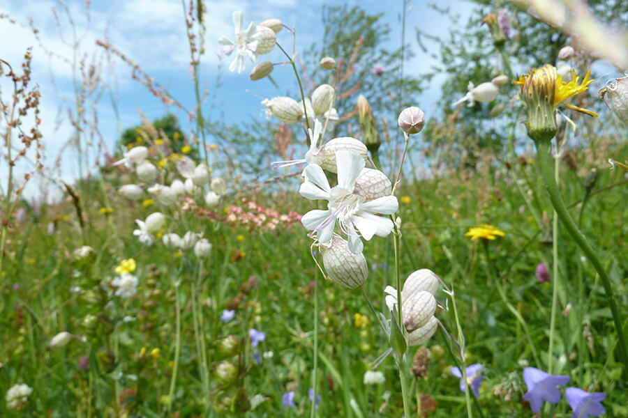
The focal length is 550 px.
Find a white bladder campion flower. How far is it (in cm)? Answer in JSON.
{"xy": [345, 204], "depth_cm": 13.9}
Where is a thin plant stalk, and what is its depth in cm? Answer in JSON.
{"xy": [553, 279], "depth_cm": 22.2}
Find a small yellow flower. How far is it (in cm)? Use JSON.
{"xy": [553, 87], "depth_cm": 14.8}
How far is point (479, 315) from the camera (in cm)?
31.9
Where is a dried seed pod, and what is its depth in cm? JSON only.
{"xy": [335, 146], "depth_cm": 14.1}
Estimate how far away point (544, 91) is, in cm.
14.7
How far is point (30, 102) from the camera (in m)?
0.22
